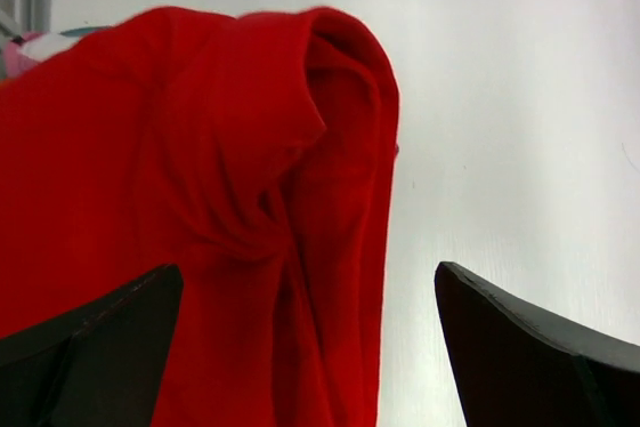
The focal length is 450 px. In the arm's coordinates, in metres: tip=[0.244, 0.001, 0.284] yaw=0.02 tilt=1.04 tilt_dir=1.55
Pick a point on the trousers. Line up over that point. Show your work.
Trousers: pixel (219, 170)
Where the gripper would land: (301, 278)
Gap right in the image ≈ -0.026 m
Gap up in the image ≈ 0.029 m
Image right, in the arm's axes = (cos(yaw), sin(yaw)) = (cos(0.02), sin(0.02)) = (1.000, 0.020)
Image up, in the arm's axes = (-sin(yaw), cos(yaw)) = (-0.020, 1.000)
Move = gap right · image right + gap up · image up = -0.026 · (1.000, 0.020) + 0.029 · (-0.020, 1.000) = (-0.027, 0.028) m
Target = tip + move = (0.244, 0.001) + (-0.027, 0.028) = (0.217, 0.029) m
Length of the move = √((-0.027)² + 0.028²) = 0.039 m
Lined up to begin with (within 0.02 m)? 0.039 ≥ 0.02, so no
